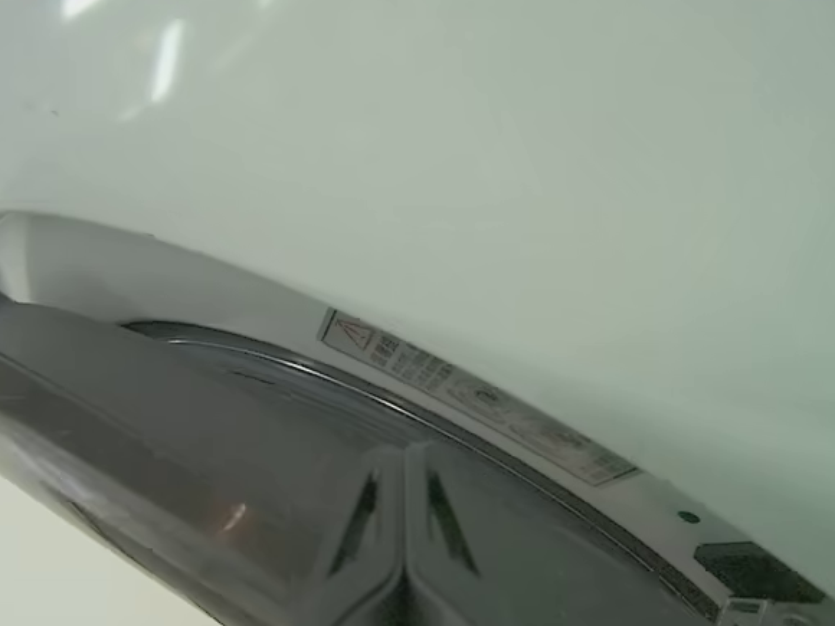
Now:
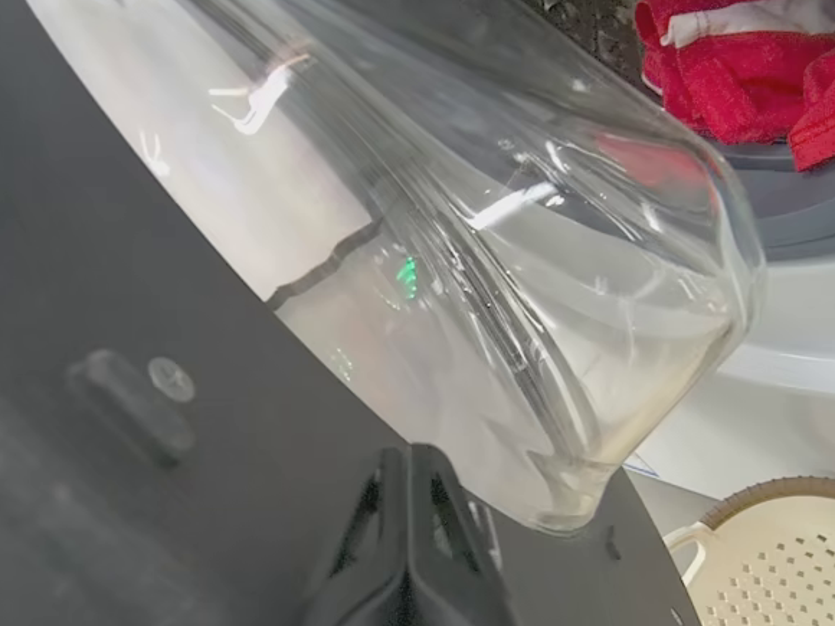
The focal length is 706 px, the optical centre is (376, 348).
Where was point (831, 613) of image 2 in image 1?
out of view
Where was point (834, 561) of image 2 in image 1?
out of view
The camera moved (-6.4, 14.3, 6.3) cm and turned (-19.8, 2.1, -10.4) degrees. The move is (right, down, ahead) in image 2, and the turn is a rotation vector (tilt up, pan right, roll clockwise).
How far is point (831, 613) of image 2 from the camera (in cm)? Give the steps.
Match in image 1: out of view, so can't triangulate
Estimated depth ≈ 47.5 cm
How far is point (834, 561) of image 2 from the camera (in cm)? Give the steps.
Match in image 1: out of view, so can't triangulate
Estimated depth ≈ 44.9 cm
